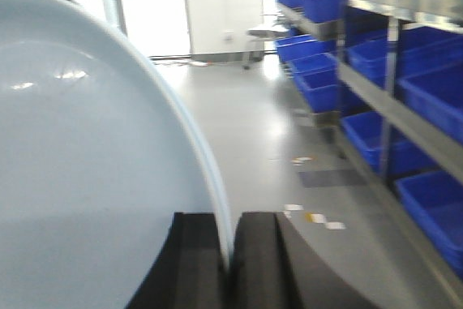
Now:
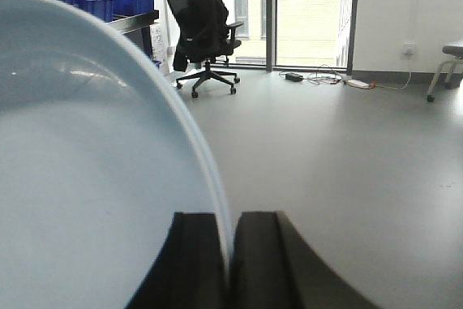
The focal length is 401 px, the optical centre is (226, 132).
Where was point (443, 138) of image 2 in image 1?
hidden
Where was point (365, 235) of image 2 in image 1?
[341, 200]
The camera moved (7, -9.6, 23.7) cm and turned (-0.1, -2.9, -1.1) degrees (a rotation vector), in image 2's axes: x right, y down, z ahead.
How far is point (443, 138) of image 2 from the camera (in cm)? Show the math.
Match in image 1: hidden, so can't triangulate
Estimated depth ≈ 256.2 cm
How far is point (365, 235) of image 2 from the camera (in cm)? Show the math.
Match in image 1: (341, 200)
Lens distortion: small
With the camera's turn undone = (341, 200) rotated by (0.1, 2.9, 1.1) degrees = (362, 203)
Disparity in y = 203 − 235 = -32 px
Pixels from centre = 203 − 132 = 71 px
Depth = (focal length × move down − pixels from centre × move ahead) ÷ disparity = (401 × (-9.6) − 71 × 23.7) ÷ (-32) = (-3849.6 − 1682.7) ÷ (-32) = -5532.3 ÷ (-32) = 172.9 cm
